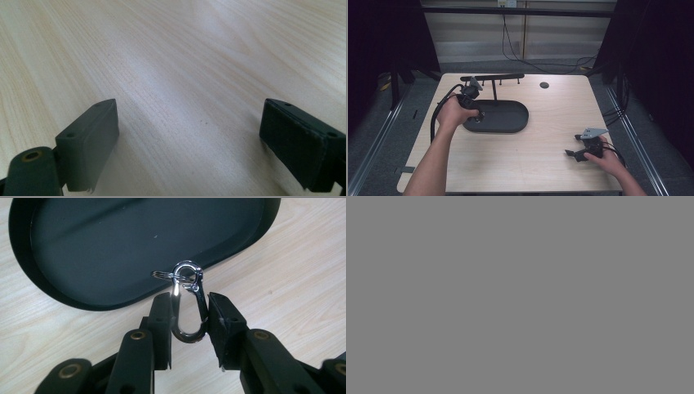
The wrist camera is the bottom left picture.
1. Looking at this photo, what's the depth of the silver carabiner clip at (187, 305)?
Around 22.8 cm
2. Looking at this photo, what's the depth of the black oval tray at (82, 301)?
Around 20.4 cm
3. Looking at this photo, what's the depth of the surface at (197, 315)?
Around 23.1 cm
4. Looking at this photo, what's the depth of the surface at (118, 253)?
Around 20.8 cm
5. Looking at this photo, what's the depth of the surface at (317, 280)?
Around 26.3 cm
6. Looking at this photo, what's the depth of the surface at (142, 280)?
Around 21.5 cm
